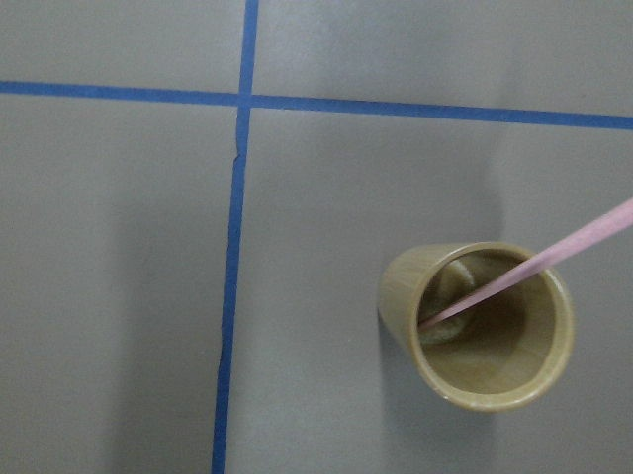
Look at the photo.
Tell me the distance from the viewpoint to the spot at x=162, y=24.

That's 0.356 metres.

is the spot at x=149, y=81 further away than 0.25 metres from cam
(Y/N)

Y

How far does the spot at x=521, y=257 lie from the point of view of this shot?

That's 0.228 metres.

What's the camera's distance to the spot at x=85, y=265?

Its depth is about 0.354 metres.

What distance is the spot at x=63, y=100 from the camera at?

Somewhere near 0.355 metres.

